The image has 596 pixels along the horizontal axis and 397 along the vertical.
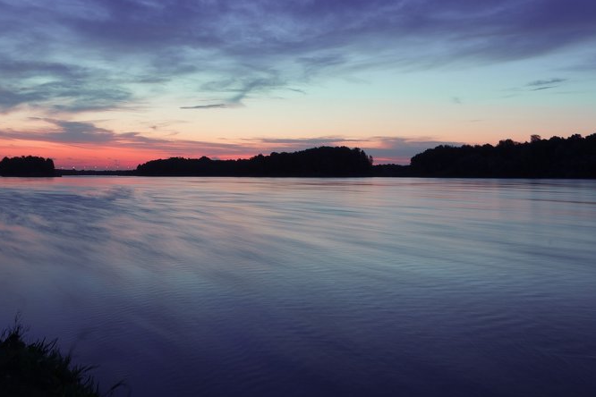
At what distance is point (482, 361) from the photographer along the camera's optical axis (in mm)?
8590

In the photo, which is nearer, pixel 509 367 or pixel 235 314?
pixel 509 367

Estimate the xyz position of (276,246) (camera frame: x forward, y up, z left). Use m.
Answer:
(22.82, -1.82, 0.83)

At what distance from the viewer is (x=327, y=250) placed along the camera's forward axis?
69.7 feet

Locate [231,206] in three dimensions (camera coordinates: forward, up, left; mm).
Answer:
(49189, -592, 5507)

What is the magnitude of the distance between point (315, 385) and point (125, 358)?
3.06 m

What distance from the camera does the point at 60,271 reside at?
56.4 ft

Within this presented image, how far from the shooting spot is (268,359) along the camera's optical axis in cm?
886

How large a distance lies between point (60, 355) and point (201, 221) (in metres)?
27.1

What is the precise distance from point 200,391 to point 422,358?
3.26 m

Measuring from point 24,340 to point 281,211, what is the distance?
33018mm

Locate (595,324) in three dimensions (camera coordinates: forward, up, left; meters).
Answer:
(10.60, -2.26, -5.37)

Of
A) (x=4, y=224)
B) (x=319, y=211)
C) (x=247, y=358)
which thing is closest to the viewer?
(x=247, y=358)

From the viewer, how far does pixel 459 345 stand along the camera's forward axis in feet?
30.7

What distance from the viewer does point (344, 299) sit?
507 inches

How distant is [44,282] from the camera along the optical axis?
50.8ft

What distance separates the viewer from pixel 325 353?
29.9 feet

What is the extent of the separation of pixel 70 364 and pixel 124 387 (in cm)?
121

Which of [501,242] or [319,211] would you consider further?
[319,211]

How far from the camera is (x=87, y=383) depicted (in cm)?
780

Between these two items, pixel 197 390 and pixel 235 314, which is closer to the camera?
pixel 197 390

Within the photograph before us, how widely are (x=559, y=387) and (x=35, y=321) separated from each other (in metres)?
9.11

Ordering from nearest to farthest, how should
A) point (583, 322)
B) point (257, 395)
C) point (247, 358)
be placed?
point (257, 395) < point (247, 358) < point (583, 322)
